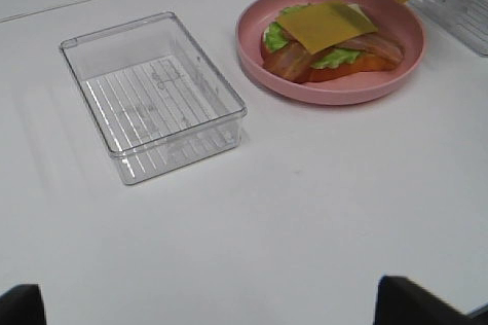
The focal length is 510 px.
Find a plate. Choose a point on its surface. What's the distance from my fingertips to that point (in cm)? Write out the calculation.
Where the fingertips would meet: pixel (206, 315), depth ~ 12.1 cm
Plate: pixel (391, 16), depth ~ 59.7 cm
Forward = object depth - fingertip depth = 59.7 - 12.1 = 47.6 cm
Right of the fingertips ~ 21.6 cm
Down from the fingertips ~ -22.5 cm
Straight-line distance = sqrt(forward**2 + right**2 + down**2) = sqrt(47.6**2 + 21.6**2 + (-22.5)**2) = 56.9 cm
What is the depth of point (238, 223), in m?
0.435
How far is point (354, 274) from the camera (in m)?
0.398
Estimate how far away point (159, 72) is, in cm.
57.9
